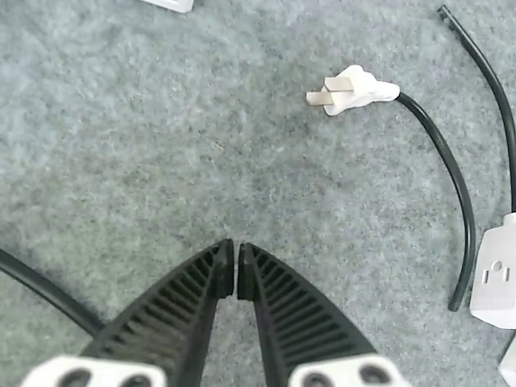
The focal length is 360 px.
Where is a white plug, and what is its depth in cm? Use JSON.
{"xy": [493, 294], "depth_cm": 17.5}
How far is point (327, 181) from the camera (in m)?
0.170
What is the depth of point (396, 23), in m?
0.198
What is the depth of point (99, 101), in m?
0.139
